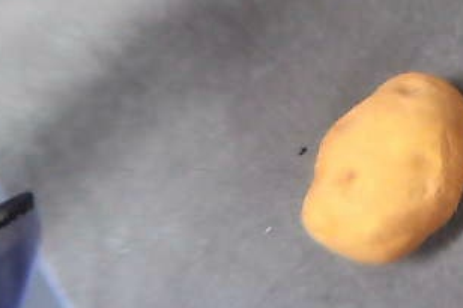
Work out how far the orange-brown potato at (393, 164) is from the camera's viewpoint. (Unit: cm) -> About 28.5 cm from the camera.
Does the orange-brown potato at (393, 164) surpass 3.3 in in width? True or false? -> False.
